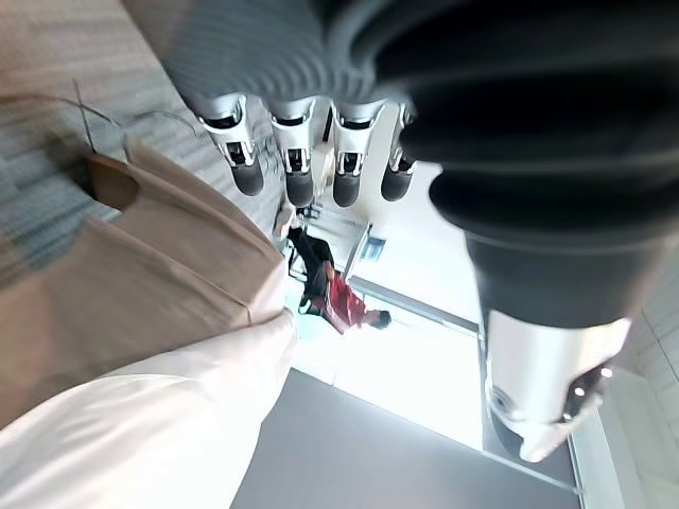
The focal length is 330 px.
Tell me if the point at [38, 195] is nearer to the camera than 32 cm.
no
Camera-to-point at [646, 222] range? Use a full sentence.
Relative to the camera, the point at [646, 222] sits at a depth of 6.1 cm.
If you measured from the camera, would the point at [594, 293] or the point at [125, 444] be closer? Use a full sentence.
Of the point at [594, 293] and the point at [125, 444], the camera is closer to the point at [594, 293].
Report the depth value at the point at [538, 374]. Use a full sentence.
From the viewpoint of this photo, the point at [538, 374] is 10.4 cm away.
